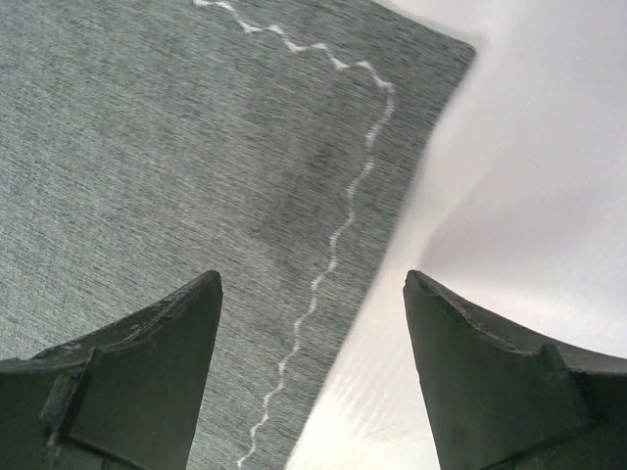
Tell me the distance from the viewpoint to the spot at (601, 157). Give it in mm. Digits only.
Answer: 134
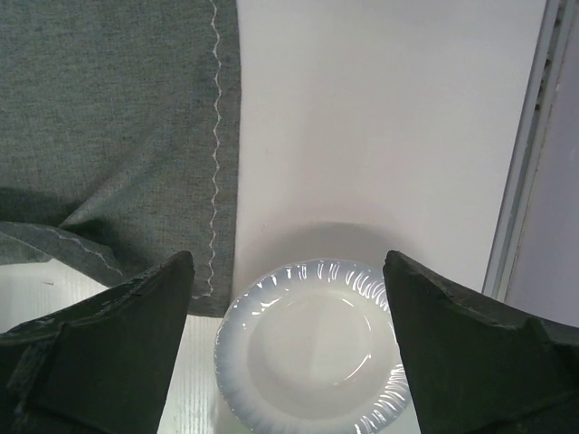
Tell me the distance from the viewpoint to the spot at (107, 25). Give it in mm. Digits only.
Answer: 302
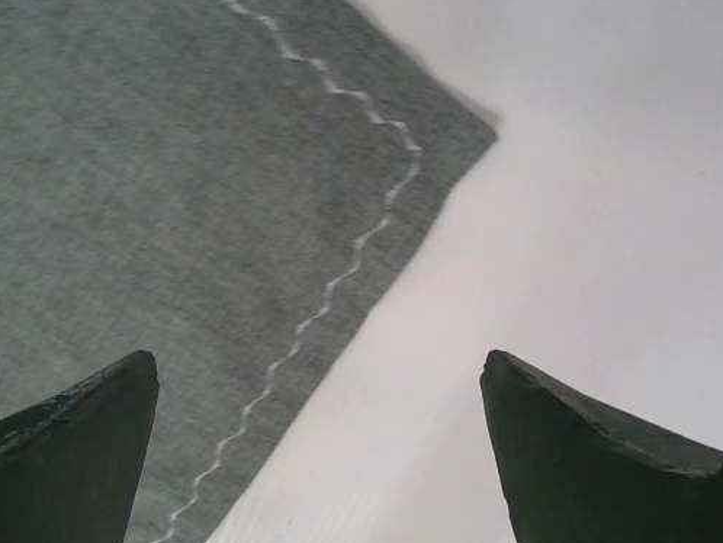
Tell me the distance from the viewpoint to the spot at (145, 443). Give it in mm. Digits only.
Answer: 134
